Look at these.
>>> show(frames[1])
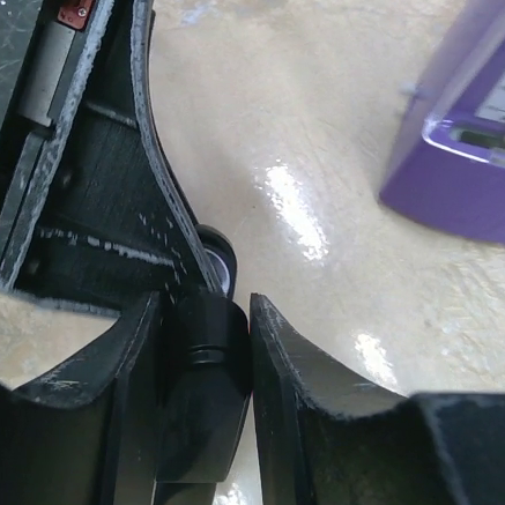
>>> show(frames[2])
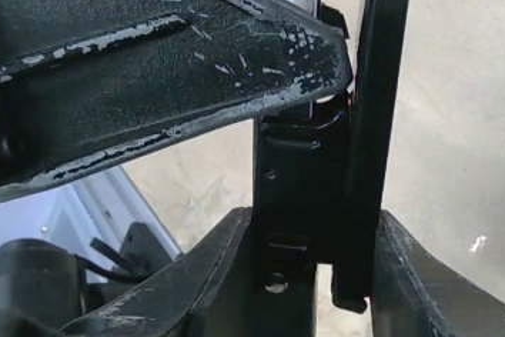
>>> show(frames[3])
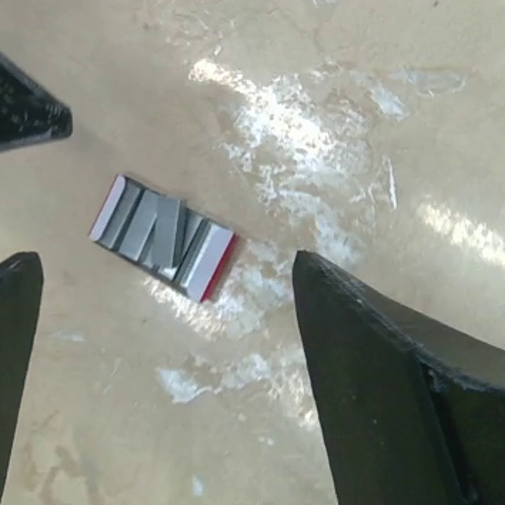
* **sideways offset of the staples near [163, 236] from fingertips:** Left by 0.3 cm
